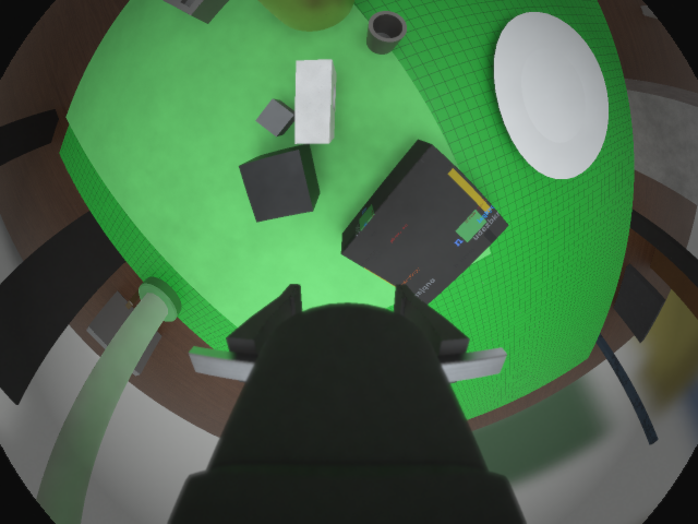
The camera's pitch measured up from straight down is 33°.
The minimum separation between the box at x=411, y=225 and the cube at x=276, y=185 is 0.05m.
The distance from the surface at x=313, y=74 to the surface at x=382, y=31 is 0.10m.
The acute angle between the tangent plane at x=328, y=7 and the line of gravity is 2°.
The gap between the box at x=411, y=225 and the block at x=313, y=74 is 0.07m.
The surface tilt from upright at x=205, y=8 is 1°.
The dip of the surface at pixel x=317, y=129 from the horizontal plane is 0°.
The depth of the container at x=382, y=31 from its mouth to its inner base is 0.05m.
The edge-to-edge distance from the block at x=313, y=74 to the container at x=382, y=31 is 0.04m.
